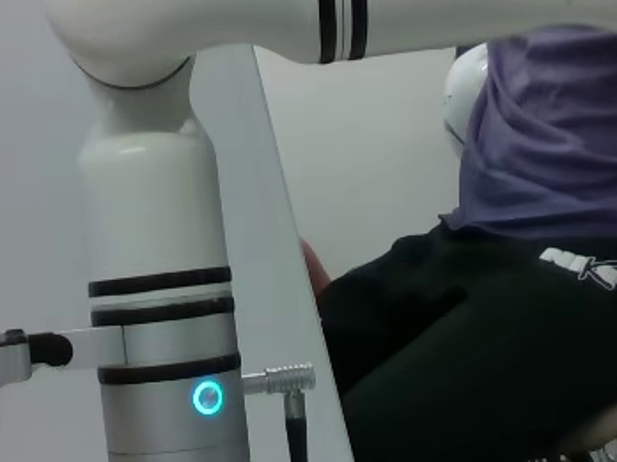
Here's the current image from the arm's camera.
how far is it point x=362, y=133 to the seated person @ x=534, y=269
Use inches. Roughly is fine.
43

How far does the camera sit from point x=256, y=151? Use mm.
806

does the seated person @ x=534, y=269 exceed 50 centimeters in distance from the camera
yep

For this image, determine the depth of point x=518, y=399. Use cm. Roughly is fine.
103

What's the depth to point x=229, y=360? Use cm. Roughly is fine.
50

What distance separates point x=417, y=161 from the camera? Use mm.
2165

